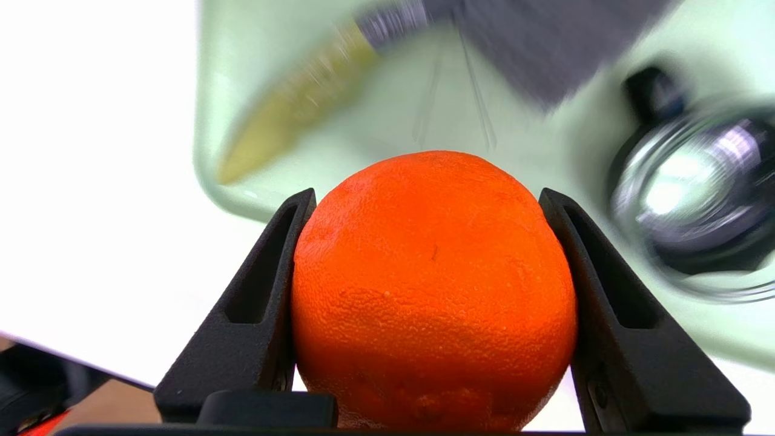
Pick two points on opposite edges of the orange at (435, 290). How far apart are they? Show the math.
Actual size ≈ 6.1 cm
Edges: (292, 290), (573, 290)
Size in the image = 573 - 292 = 281 px
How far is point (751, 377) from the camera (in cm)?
20.9
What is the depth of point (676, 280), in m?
0.18
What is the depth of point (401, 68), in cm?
20.2
